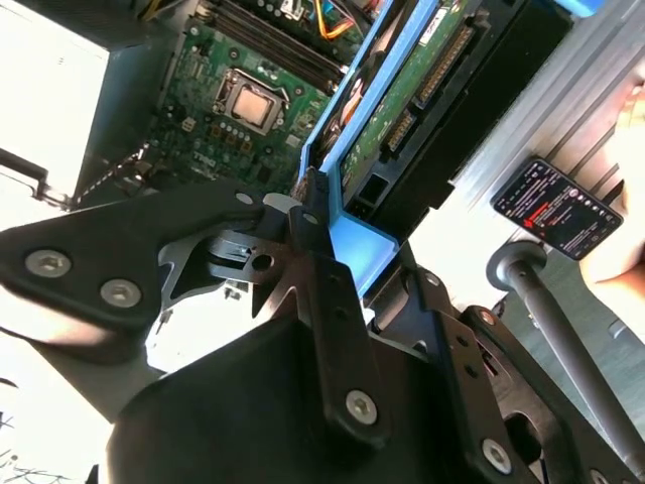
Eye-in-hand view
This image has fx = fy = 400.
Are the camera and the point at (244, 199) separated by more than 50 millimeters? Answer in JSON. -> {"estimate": true}
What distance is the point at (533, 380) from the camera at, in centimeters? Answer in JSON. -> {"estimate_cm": 9.9}
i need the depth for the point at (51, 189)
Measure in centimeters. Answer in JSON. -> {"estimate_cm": 33.2}
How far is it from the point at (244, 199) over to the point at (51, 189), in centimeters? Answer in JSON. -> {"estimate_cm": 30.6}
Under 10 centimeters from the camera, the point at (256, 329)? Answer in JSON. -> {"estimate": true}
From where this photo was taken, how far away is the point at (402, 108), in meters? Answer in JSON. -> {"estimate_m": 0.121}
